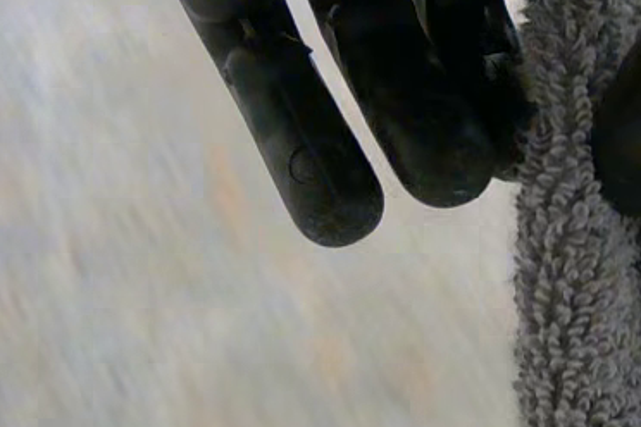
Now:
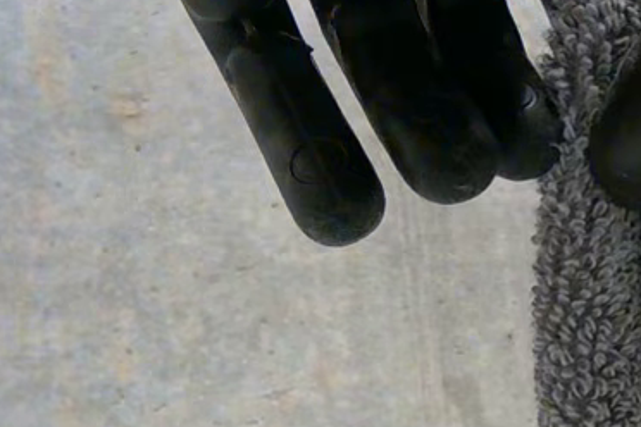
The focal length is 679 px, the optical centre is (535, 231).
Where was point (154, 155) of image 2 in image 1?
[441, 405]
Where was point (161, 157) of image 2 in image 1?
[448, 405]
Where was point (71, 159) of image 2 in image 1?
out of view
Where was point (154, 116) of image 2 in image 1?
[431, 360]
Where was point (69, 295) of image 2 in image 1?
out of view
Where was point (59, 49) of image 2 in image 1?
[330, 316]
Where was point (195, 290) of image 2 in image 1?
out of view
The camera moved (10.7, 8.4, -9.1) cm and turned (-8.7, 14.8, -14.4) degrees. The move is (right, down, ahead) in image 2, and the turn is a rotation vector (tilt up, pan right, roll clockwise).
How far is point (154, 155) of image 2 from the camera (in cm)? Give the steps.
In image 1: (441, 405)
Lens distortion: small
Without the rotation = (441, 405) rotated by (8.7, -14.8, 14.4) degrees = (227, 255)
Disparity in y = 255 - 155 = 100 px
Pixels from centre = 255 - 231 = 24 px
Depth = (focal length × move down - pixels from centre × move ahead) / disparity = (679 × 8.4 - 24 × (-9.1)) / 100 = (5703.6 - (-218.4)) / 100 = 5922 / 100 = 59.2 cm
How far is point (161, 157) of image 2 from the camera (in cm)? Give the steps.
In image 1: (448, 405)
Lens distortion: small
Without the rotation = (448, 405) rotated by (8.7, -14.8, 14.4) degrees = (235, 257)
Disparity in y = 257 - 157 = 100 px
Pixels from centre = 257 - 231 = 26 px
Depth = (focal length × move down - pixels from centre × move ahead) / disparity = (679 × 8.4 - 26 × (-9.1)) / 100 = (5703.6 - (-236.6)) / 100 = 5940.2 / 100 = 59.4 cm
